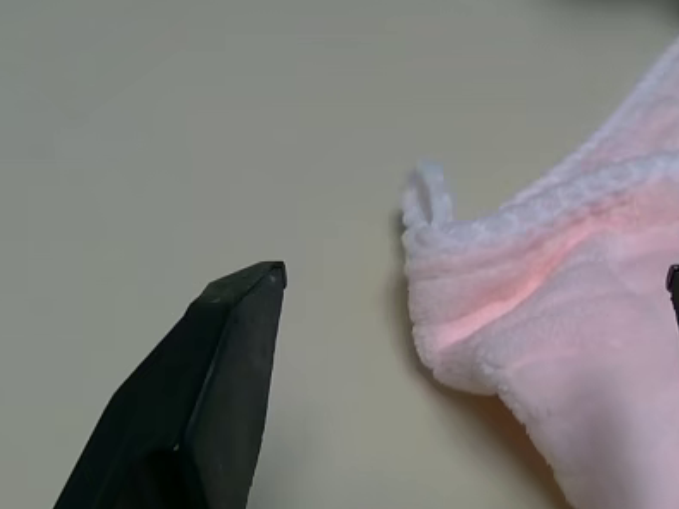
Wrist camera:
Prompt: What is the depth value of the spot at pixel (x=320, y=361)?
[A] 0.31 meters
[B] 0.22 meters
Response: [B] 0.22 meters

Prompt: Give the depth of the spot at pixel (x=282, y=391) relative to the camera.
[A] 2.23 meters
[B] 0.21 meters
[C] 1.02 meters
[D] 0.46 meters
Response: [B] 0.21 meters

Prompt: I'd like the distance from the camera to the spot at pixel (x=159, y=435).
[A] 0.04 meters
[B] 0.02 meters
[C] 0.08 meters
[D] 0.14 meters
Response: [C] 0.08 meters

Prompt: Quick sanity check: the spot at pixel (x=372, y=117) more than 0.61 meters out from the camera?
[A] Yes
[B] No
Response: [B] No

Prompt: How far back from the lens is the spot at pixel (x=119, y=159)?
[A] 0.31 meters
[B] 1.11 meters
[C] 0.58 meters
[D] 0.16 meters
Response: [A] 0.31 meters

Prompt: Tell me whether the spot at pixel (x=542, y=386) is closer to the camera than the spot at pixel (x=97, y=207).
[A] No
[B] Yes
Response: [B] Yes

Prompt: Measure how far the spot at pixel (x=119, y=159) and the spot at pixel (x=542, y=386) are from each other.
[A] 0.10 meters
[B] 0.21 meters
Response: [B] 0.21 meters

